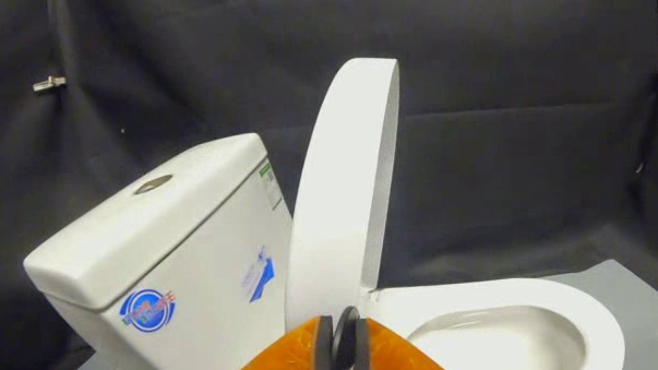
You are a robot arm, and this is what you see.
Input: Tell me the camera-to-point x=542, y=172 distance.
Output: about 32.4 inches
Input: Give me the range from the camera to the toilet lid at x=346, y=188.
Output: about 5.8 inches
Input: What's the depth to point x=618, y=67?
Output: about 25.8 inches
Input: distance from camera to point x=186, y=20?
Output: about 30.6 inches
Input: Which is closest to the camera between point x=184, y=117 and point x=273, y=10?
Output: point x=273, y=10
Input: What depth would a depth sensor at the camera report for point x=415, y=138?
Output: about 32.9 inches
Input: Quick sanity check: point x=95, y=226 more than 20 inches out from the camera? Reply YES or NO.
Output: NO
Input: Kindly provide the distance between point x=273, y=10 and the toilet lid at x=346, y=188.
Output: about 30.4 inches
